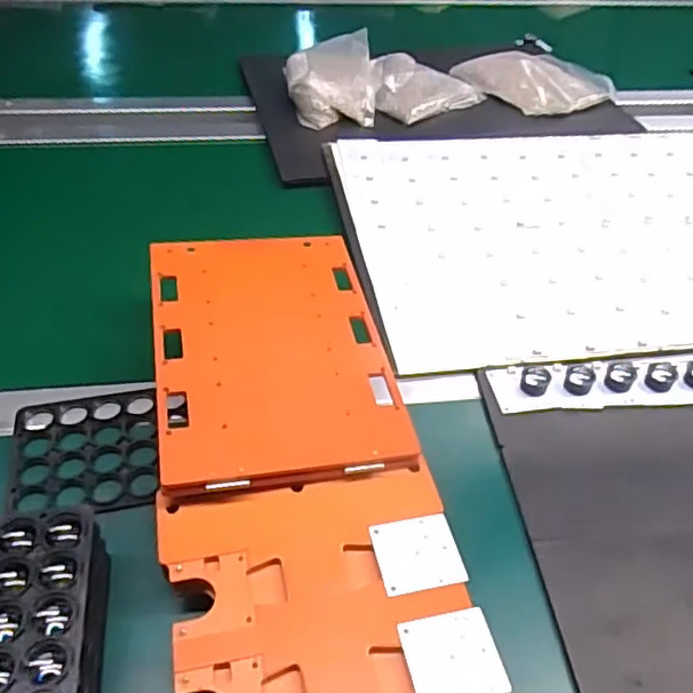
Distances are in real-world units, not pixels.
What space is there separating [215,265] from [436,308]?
7.67 inches

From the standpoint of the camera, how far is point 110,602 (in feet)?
1.293

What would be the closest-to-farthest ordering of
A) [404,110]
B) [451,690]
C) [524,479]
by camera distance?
[451,690] → [524,479] → [404,110]

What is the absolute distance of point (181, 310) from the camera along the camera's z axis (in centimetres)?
48.9

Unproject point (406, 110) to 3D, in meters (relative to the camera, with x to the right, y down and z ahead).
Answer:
(0.075, -0.297, 0.837)

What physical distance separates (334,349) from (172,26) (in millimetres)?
2328

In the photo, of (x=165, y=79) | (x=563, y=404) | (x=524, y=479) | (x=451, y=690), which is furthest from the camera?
(x=165, y=79)

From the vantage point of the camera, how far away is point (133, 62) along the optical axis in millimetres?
2503

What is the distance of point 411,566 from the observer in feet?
1.246

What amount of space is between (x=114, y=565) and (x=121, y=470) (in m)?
0.066

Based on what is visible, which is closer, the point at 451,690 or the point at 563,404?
the point at 451,690

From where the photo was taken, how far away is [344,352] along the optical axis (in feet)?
1.562

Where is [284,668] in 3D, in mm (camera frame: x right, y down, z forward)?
(-32, 164, 339)

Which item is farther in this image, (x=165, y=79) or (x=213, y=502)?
(x=165, y=79)

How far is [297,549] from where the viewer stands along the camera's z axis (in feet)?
1.263

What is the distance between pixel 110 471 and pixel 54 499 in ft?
0.125

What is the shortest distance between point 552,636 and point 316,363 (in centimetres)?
22.6

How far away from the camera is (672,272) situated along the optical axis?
2.114 feet

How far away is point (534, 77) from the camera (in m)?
0.893

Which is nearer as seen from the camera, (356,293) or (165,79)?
(356,293)

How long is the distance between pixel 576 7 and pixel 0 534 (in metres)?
1.355

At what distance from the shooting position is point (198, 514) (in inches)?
15.67

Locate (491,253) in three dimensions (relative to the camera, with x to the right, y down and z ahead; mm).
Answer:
(141, -91, 649)
